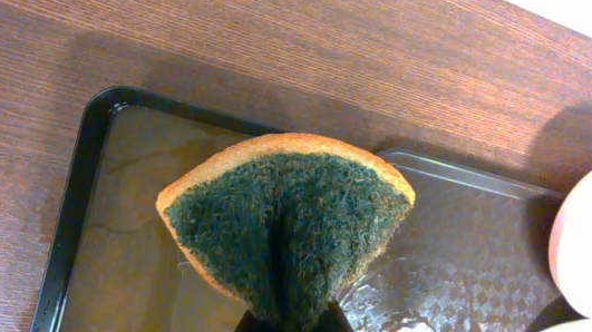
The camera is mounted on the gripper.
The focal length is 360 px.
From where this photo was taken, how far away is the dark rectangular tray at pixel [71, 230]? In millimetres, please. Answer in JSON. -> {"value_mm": 268}
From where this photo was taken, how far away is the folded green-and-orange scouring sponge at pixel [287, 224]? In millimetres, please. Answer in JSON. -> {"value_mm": 85}
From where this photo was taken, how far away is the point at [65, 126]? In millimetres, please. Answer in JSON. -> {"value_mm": 271}
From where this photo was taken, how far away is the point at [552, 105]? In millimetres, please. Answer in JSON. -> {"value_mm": 388}
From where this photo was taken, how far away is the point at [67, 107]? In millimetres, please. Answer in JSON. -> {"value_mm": 271}
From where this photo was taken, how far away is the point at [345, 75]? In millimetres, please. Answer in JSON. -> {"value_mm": 327}
